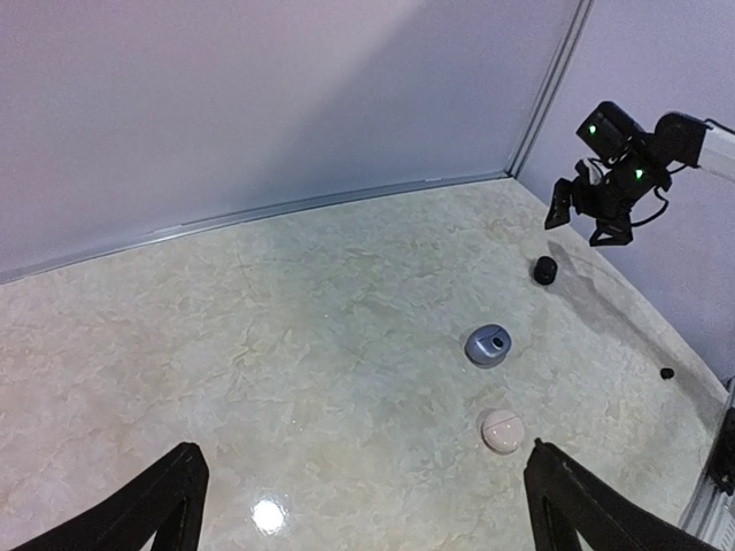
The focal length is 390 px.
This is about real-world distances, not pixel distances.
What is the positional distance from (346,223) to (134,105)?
0.355 metres

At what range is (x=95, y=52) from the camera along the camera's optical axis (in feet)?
1.029

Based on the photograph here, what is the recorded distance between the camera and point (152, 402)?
33.8 centimetres

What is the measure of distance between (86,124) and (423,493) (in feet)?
1.798

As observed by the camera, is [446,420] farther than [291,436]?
Yes

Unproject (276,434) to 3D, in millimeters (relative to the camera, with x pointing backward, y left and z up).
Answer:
(-349, 85, -159)

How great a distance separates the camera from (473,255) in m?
0.621

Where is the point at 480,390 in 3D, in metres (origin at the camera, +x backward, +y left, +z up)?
(-0.434, -0.138, -0.142)

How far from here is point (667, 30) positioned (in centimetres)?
51.0

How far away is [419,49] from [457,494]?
611 mm

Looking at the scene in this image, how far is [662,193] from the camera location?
63.1cm

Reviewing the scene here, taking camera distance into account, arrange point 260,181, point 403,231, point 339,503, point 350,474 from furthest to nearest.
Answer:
point 403,231 → point 260,181 → point 350,474 → point 339,503

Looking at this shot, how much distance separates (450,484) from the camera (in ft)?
1.129

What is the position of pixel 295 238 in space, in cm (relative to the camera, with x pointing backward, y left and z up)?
(-55.7, 9.8, 4.6)

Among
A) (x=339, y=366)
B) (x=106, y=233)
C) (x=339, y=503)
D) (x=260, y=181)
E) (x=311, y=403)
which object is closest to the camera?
(x=339, y=503)

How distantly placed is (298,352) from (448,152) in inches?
21.27

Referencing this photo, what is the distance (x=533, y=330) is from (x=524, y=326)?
0.016 m

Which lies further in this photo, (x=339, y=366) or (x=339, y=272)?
(x=339, y=272)

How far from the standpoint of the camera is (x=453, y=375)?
1.451 ft

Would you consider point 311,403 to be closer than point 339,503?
No

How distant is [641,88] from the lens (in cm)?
60.7

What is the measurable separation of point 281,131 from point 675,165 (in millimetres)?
731

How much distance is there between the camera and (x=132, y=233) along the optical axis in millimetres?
497
